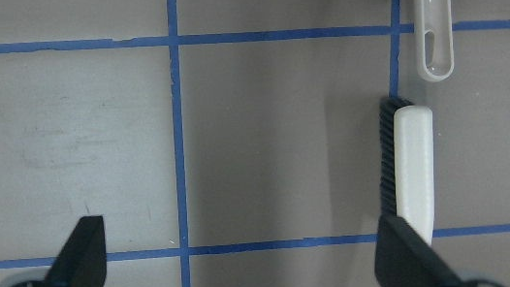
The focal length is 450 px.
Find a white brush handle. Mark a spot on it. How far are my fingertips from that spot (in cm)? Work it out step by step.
Where the fingertips would meet: pixel (240, 228), depth ≈ 15.9 cm
White brush handle: pixel (414, 158), depth ≈ 45.1 cm
Ahead = object depth - fingertip depth = 45.1 - 15.9 = 29.2 cm
Right of the fingertips ≈ 19.4 cm
Down from the fingertips ≈ 0.1 cm
Total distance = √(ahead² + right² + down²) = √(29.2² + 19.4² + 0.1²) = 35.1 cm
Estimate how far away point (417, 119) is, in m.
0.45
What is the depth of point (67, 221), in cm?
50.1
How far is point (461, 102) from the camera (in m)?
0.51
